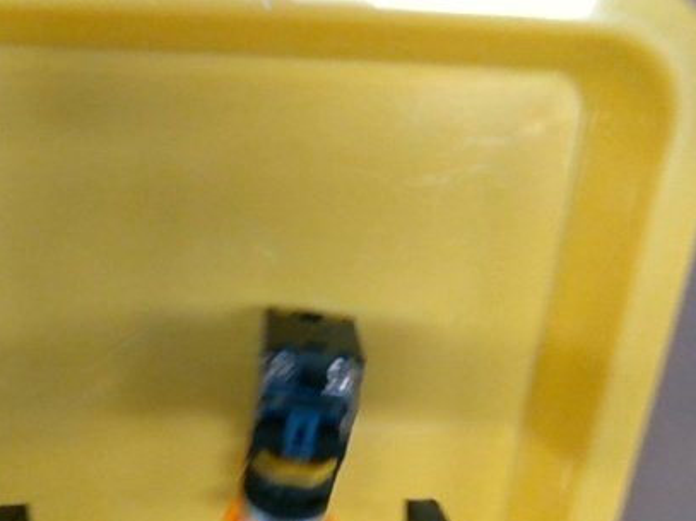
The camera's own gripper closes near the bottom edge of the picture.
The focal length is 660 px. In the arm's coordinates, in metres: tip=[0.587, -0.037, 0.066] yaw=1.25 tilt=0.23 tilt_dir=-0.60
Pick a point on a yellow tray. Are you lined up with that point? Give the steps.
Yellow tray: at (24, 180)
Spot straight below the gripper: (240, 385)
Gap right in the image ~ -0.066 m
Gap up in the image ~ 0.072 m
Image right, in the arm's axes = (cos(yaw), sin(yaw)) = (cos(1.25), sin(1.25)) = (0.315, 0.949)
Image up, in the arm's axes = (-sin(yaw), cos(yaw)) = (-0.949, 0.315)
Move = gap right * image right + gap up * image up = -0.066 * (0.315, 0.949) + 0.072 * (-0.949, 0.315) = (-0.089, -0.040) m
Goal = tip + move = (0.587, -0.037) + (-0.089, -0.040) = (0.498, -0.077) m
Distance to move = sqrt((-0.089)**2 + (-0.040)**2) = 0.098 m
Lined up (within 0.02 m)? 0.098 >= 0.02, so no
